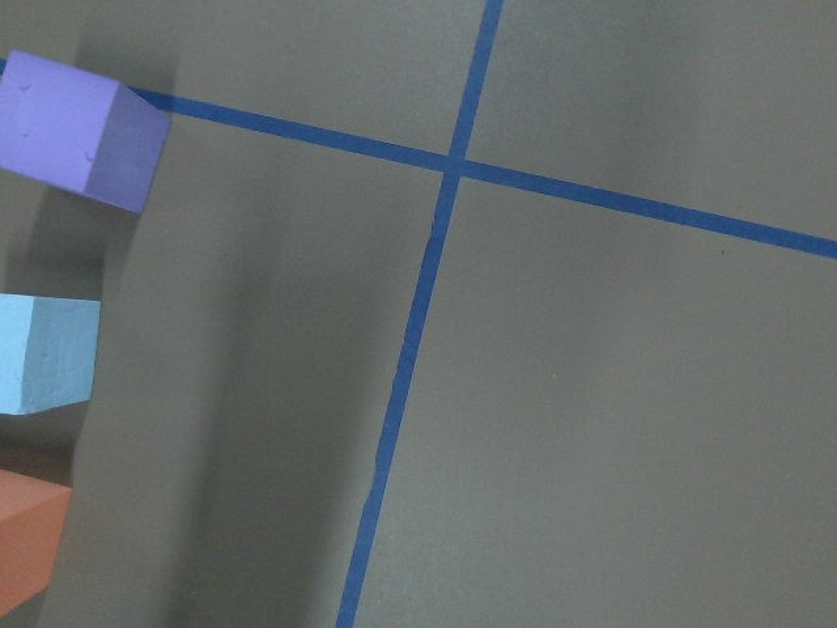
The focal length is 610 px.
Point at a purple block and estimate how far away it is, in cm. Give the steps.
Pixel: (80, 134)
Edge pixels: (58, 186), (94, 75)
Size in the image = √((94 − 58)² + (186 − 75)²) = 117 px
Real size ≈ 6.0 cm
Distance = focal length × real size / size in the image = 610 × 6.0 / 117 = 31.3 cm
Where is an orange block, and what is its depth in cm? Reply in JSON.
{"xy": [33, 504], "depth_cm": 33.1}
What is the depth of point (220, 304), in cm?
36.4
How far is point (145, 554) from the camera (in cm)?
36.2
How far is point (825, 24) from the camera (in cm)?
35.8
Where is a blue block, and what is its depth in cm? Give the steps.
Pixel: (47, 334)
Edge pixels: (50, 297), (50, 407)
Size in the image = 407 − 297 = 110 px
Real size ≈ 6.0 cm
Distance = focal length × real size / size in the image = 610 × 6.0 / 110 = 33.3 cm
